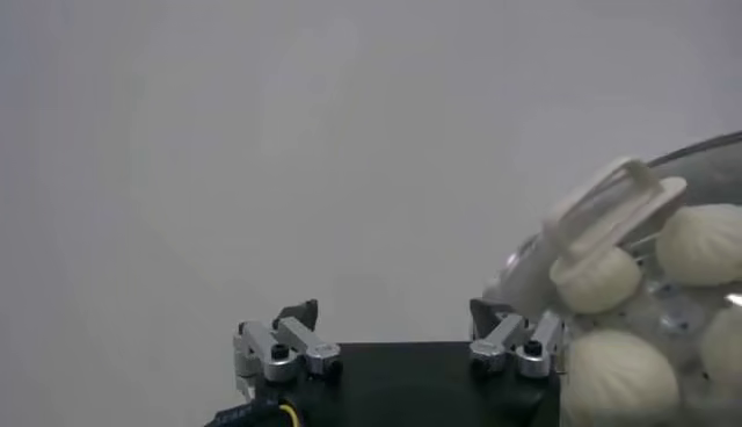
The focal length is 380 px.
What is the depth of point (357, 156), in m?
0.575
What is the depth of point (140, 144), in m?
0.563
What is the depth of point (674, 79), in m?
0.583
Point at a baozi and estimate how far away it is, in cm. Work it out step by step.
Position in the image: (699, 239)
Edges: (699, 205), (699, 284)
Size in the image = 284 − 205 = 79 px
Physical size ≈ 6.2 cm
Depth = focal length × physical size ÷ size in the image = 380 × 6.2 ÷ 79 = 29.8 cm
